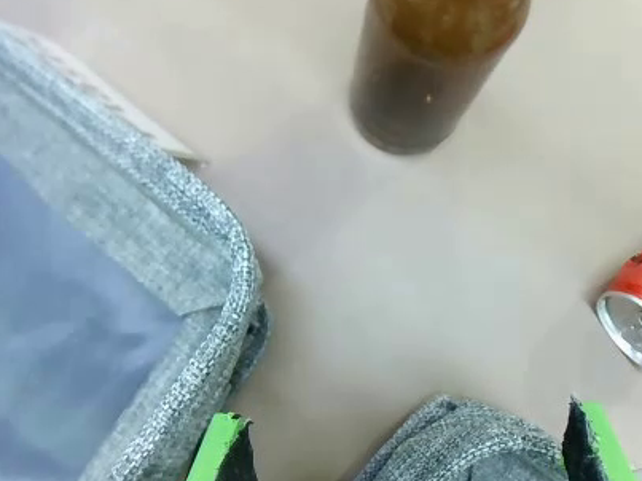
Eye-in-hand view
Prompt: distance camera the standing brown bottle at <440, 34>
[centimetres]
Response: 16.2

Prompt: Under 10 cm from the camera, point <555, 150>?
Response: No.

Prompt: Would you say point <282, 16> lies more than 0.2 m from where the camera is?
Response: Yes.

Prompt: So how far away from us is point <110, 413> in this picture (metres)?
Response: 0.244

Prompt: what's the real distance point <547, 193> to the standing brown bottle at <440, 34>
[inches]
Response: 5.5

